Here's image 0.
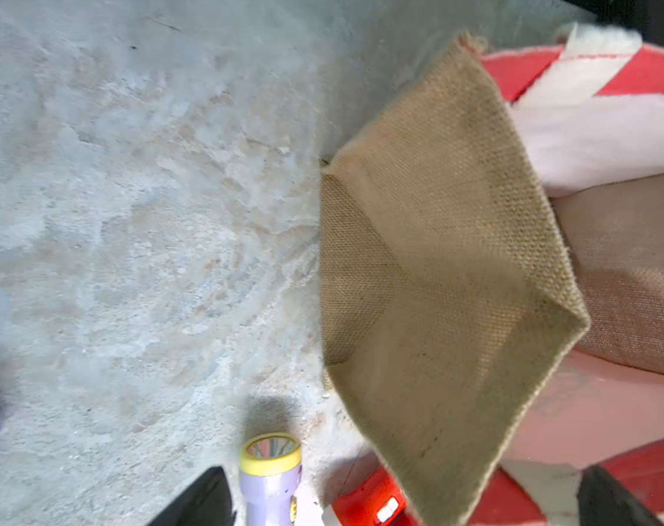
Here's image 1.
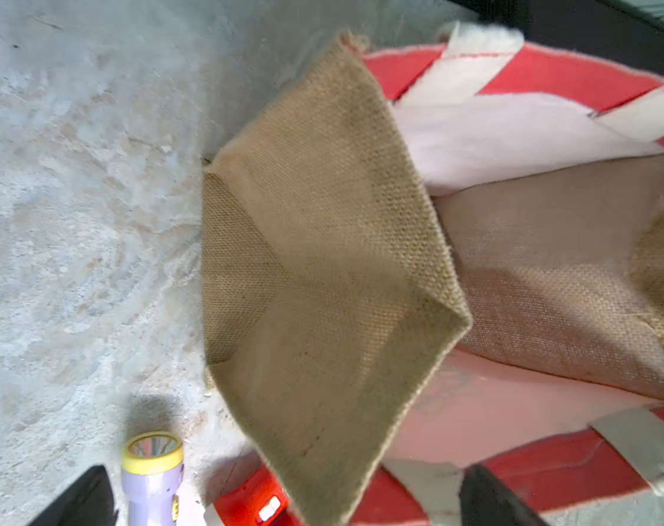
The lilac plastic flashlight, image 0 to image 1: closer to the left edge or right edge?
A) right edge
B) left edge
B
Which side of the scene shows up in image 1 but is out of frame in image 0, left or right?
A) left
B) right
B
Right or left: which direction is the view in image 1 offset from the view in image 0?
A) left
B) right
B
